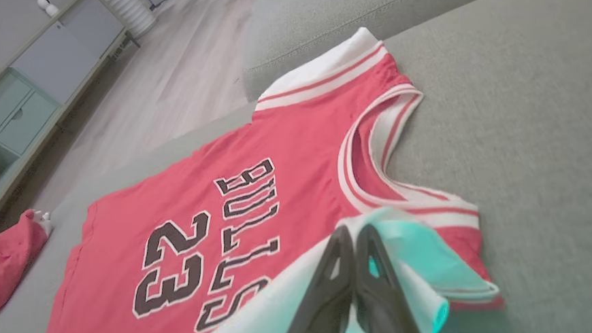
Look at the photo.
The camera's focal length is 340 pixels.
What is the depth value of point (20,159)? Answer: 206.9 cm from the camera.
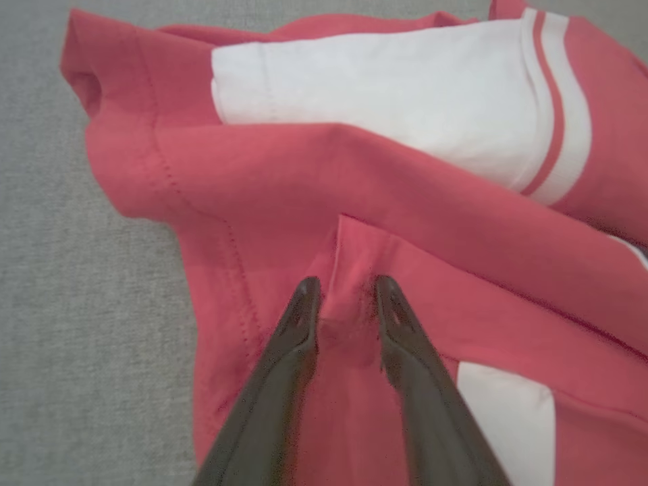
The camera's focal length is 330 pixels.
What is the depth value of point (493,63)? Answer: 10.9 cm from the camera.
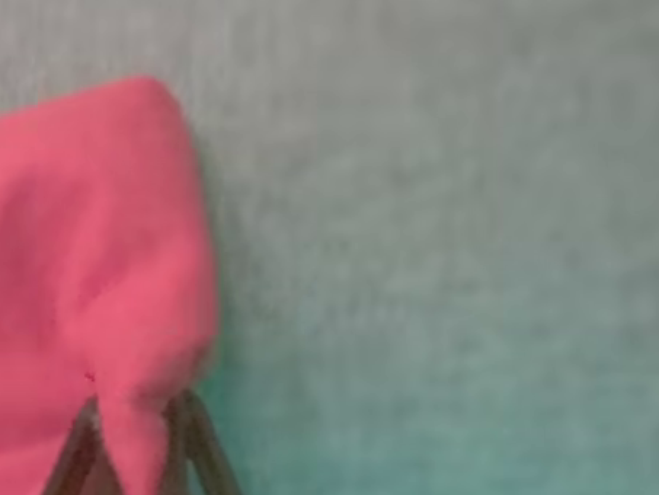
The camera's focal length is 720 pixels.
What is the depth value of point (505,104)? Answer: 12.6 cm from the camera.
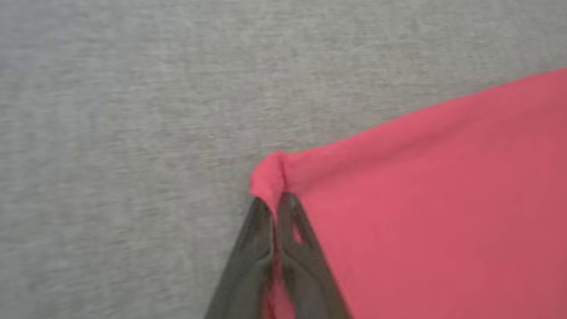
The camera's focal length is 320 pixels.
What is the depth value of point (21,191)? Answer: 8.0 cm from the camera.
